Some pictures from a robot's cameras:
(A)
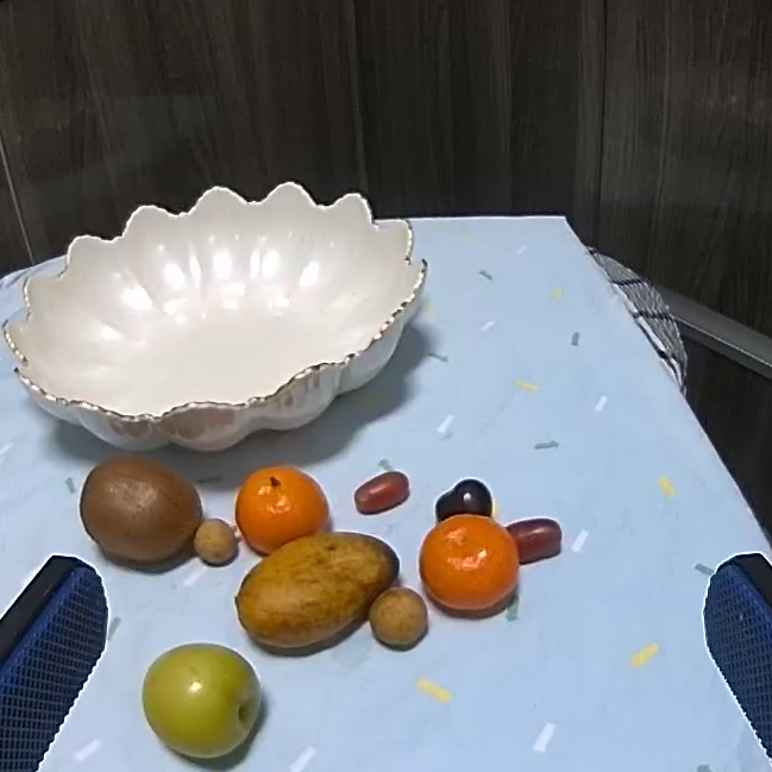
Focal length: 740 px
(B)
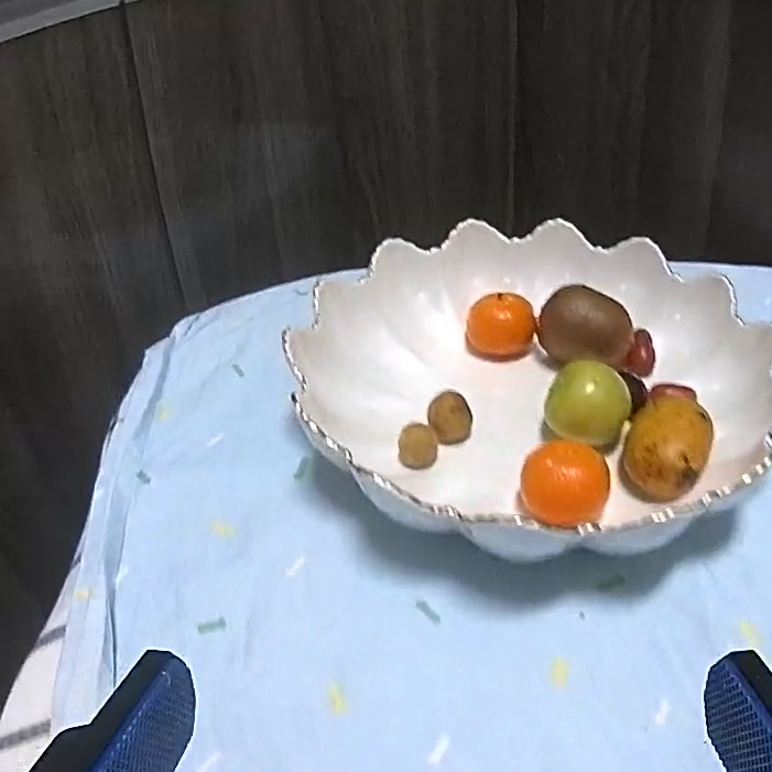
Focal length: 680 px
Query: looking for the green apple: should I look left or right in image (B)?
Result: right
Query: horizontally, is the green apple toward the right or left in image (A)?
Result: left
